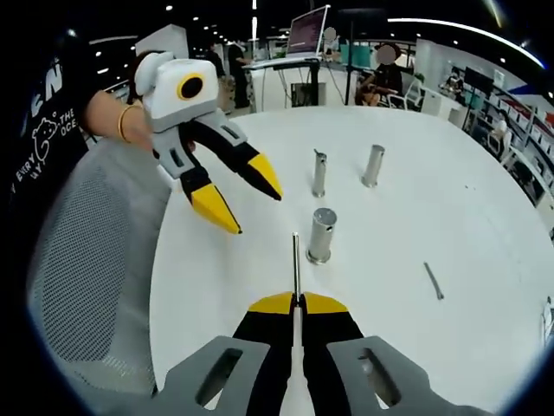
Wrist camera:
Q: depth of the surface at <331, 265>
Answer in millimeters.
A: Somewhere near 182 mm.
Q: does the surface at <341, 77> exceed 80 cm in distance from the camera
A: Yes
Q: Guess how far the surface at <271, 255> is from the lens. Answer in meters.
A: Somewhere near 0.194 m.
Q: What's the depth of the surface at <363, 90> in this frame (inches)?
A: 66.0 in.
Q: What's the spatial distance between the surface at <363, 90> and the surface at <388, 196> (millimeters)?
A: They're about 2121 mm apart.
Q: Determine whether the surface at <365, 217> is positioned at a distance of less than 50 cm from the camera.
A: Yes
